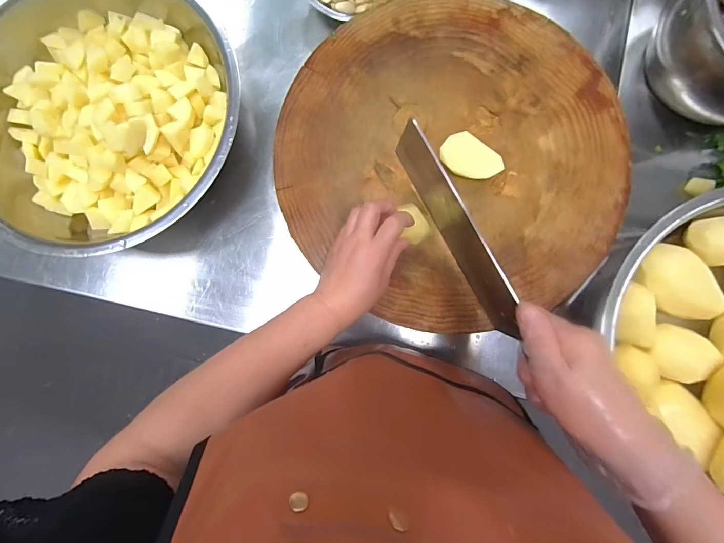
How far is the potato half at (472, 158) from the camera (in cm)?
43.5
